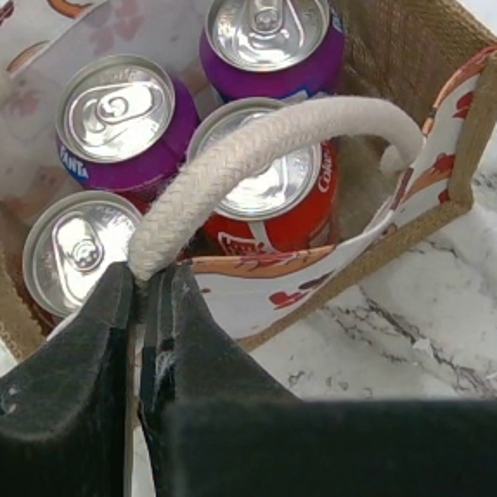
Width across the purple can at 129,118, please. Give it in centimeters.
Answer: 6.1 cm or so.
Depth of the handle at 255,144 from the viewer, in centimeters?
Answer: Somewhere near 14.0 cm.
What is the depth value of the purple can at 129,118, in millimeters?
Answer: Approximately 292 mm.
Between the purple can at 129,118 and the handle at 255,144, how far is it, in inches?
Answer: Roughly 6.2 in in a straight line.
